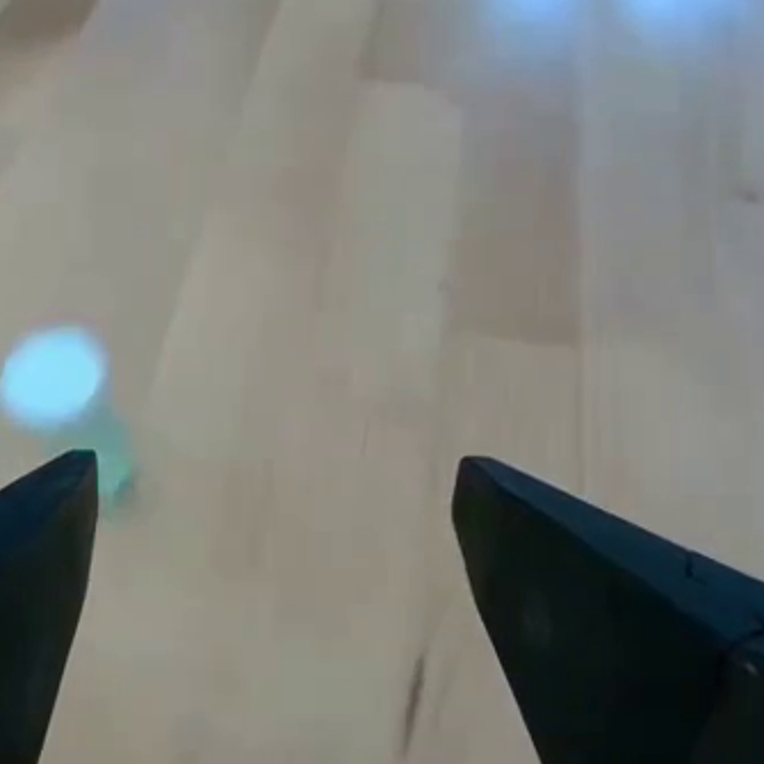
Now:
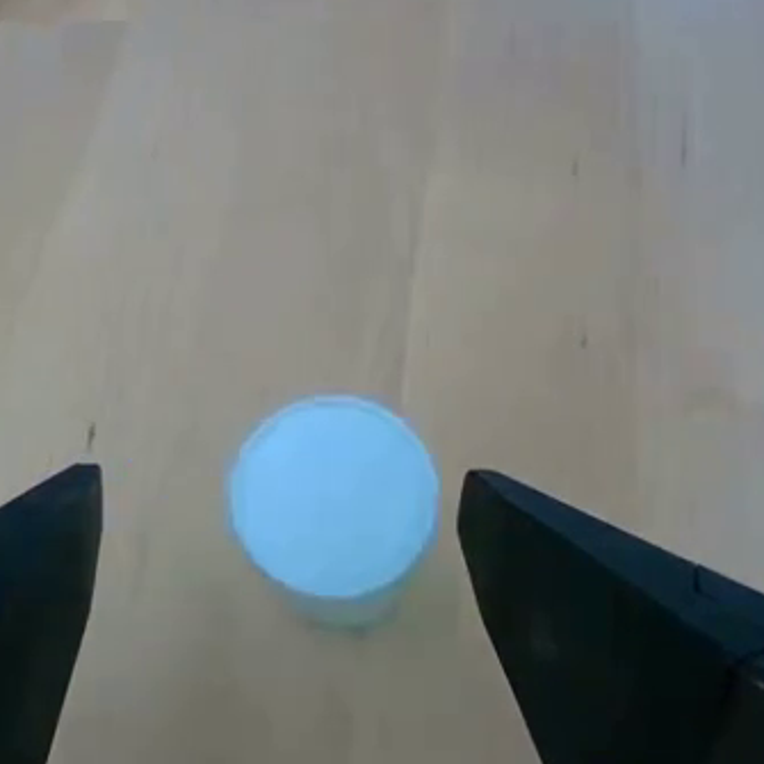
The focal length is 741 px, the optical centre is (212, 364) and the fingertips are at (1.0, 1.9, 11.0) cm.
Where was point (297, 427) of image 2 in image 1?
[41, 352]
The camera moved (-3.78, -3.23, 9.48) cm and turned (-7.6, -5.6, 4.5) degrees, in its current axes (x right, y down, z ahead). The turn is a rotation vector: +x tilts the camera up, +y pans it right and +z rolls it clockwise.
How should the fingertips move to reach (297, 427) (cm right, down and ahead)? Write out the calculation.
In image 1: (41, 352)
Lens distortion: small
With the camera's turn undone = (41, 352) rotated by (7.6, 5.6, -4.5) degrees = (110, 265)
Parallax in x = 110 - 297 = -187 px
Pixels from centre = 110 - 212 = -102 px
Depth = (focal length * move right - pixels from centre * move ahead) / parallax = (741 * (-3.78) - (-102) * 9.48) / (-187) = (-2800.98 - (-966.96)) / (-187) = -1834.02 / (-187) = 9.8 cm
Right of the camera = (x - centre x) * depth / focal length = (297 - 212) * 9.8 / 741 = 1.1 cm
Down from the camera = (y - centre y) * depth / focal length = (427 - 364) * 9.8 / 741 = 0.8 cm
From the fingertips = (right, down, depth) - fingertips = (1.1, 0.8, 9.8) - (1.0, 1.9, 11.0) = (0.1, -1.1, -1.2) cm
Is that point where the fingertips would close? maybe
